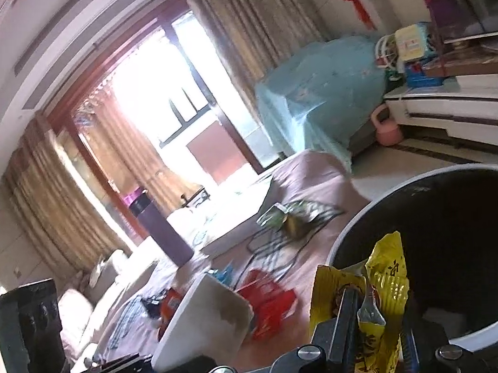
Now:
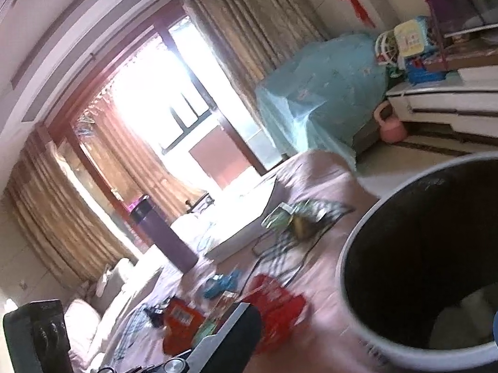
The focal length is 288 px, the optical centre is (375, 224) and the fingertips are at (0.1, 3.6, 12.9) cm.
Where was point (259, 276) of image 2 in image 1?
[253, 271]
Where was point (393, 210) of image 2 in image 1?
[381, 214]
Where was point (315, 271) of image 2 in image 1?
[306, 269]
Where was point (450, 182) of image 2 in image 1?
[435, 189]
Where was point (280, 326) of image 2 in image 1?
[271, 318]
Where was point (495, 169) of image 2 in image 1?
[477, 179]
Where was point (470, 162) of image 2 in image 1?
[454, 171]
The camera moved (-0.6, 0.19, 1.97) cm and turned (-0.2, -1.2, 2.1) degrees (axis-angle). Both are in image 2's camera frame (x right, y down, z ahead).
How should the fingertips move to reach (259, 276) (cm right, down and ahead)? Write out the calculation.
Match in image 1: (253, 271)
Lens distortion: small
With the camera's turn undone = (253, 271) rotated by (0.2, 1.2, -2.1) degrees = (262, 274)
Disparity in x = 262 - 259 = 3 px, too small to triangulate
Estimated depth ≈ 30.7 cm
Right of the camera ≈ -13.3 cm
Down from the camera ≈ 6.0 cm
Offset = (right, down, depth) - fingertips = (-13.3, 6.0, 30.7) - (0.1, 3.6, 12.9) = (-13.4, 2.4, 17.8) cm
Is that point where the fingertips would close? no
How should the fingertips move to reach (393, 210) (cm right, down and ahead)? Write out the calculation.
Match in image 1: (381, 214)
Lens distortion: small
With the camera's turn undone = (381, 214) rotated by (0.2, 1.2, -2.1) degrees = (387, 213)
Disparity in x = 387 - 393 = -6 px, too small to triangulate
Estimated depth ≈ 29.0 cm
Right of the camera = (x - centre x) * depth / focal length = (393 - 375) * 29.0 / 288 = 1.8 cm
Down from the camera = (y - centre y) * depth / focal length = (210 - 224) * 29.0 / 288 = -1.4 cm
Offset = (right, down, depth) - fingertips = (1.8, -1.4, 29.0) - (0.1, 3.6, 12.9) = (1.7, -5.0, 16.1) cm
Is that point where the fingertips would close? no
